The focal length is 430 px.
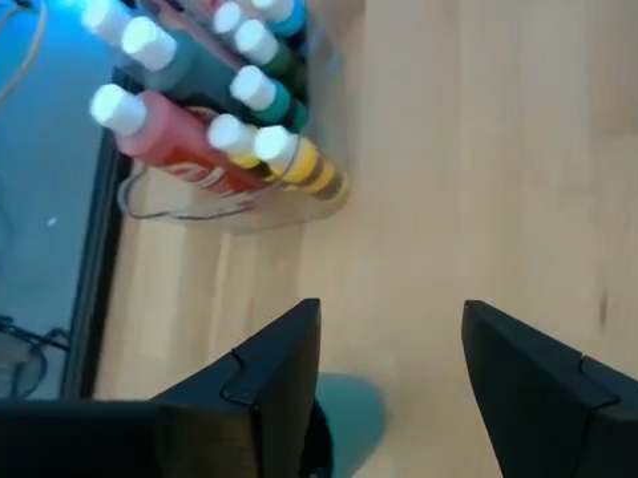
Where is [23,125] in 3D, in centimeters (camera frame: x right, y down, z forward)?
(-148.2, -57.2, 226.8)

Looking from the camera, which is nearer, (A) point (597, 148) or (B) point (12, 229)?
(A) point (597, 148)

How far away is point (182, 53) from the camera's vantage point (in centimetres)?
30.8

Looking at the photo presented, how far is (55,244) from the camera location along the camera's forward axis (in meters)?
1.95

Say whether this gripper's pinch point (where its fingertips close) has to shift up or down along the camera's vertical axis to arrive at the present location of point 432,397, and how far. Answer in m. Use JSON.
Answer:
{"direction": "down", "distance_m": 0.098}

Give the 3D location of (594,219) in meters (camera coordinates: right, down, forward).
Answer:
(0.194, -0.014, 0.288)

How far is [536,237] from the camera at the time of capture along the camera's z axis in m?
0.30

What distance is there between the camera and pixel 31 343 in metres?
1.66

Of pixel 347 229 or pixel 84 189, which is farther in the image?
pixel 84 189

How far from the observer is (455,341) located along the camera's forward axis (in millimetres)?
315

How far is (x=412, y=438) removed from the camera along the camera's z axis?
31.4 cm

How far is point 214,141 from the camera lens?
13.00 inches

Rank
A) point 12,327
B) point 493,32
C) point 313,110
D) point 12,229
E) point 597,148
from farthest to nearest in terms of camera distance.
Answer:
point 12,229 → point 12,327 → point 313,110 → point 493,32 → point 597,148

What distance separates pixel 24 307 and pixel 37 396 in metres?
0.41

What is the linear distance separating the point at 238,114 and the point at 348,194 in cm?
11.4

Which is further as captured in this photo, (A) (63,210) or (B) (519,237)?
(A) (63,210)

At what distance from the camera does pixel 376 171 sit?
376 millimetres

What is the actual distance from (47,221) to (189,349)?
1.93 metres

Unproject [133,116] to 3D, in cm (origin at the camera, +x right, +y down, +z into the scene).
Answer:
(-12.4, -8.3, 29.9)

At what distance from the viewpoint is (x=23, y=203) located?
2.12m

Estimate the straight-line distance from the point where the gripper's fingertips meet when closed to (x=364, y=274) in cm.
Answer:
25.3

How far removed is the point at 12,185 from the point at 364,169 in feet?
7.81

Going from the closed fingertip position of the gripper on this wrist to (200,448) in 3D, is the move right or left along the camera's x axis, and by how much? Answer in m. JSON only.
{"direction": "left", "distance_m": 0.030}

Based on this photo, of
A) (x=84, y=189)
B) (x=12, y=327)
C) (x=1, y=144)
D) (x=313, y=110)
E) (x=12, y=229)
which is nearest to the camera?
(x=313, y=110)

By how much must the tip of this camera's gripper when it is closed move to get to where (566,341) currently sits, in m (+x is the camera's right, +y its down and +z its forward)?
(0.151, 0.050, 0.172)

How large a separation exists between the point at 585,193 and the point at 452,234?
0.10 metres

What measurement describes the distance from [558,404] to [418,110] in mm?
340
